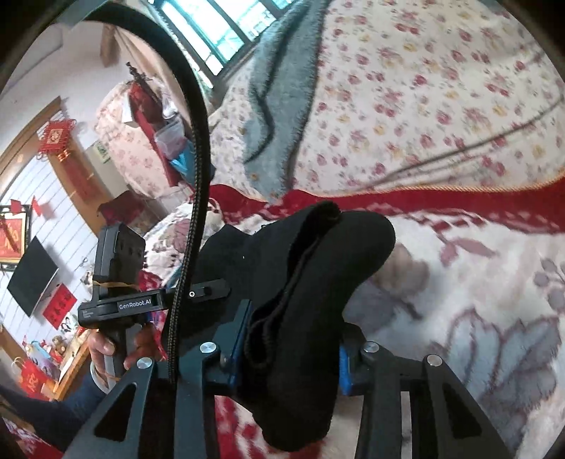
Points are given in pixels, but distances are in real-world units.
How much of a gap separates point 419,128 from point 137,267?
50.8 centimetres

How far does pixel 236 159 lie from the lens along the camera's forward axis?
80.5cm

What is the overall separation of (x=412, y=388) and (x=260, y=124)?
68.3cm

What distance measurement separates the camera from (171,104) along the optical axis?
99.5cm

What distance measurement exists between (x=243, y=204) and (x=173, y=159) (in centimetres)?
64.4

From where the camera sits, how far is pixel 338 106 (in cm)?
42.4

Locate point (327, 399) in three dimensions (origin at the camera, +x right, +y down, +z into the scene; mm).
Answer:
(21, 70, 83)

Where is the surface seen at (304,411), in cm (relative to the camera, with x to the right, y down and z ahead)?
(0.9, 7.2, 7.8)

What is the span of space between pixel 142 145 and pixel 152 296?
5.661 feet

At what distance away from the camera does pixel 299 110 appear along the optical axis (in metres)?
0.49

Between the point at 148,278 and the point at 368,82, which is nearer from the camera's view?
the point at 368,82

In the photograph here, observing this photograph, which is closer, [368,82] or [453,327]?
[453,327]

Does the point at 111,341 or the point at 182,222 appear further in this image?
the point at 182,222

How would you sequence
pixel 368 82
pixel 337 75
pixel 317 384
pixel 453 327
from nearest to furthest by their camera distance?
pixel 317 384, pixel 453 327, pixel 368 82, pixel 337 75

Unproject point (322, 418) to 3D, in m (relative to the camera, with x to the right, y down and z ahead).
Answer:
(0.019, 0.081, 0.081)

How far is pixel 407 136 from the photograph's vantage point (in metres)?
0.32

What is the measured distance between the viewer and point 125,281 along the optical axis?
20.0 cm

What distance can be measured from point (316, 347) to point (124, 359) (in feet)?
0.72

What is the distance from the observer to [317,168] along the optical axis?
515mm

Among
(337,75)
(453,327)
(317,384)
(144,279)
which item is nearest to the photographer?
(317,384)

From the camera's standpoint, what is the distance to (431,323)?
0.14m

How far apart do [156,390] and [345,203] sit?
17.06 inches

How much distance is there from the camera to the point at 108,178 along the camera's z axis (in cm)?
148.1
